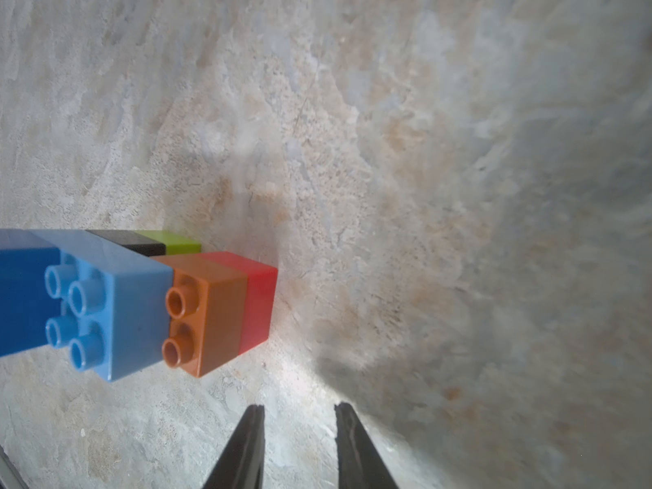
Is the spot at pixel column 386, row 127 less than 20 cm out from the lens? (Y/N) Y
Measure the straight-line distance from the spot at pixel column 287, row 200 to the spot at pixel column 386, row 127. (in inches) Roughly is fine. 2
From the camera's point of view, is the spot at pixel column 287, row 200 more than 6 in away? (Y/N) N
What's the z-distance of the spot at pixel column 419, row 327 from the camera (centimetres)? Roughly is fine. 10
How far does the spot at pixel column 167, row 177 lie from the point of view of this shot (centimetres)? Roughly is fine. 15
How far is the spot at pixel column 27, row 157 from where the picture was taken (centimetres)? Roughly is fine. 23
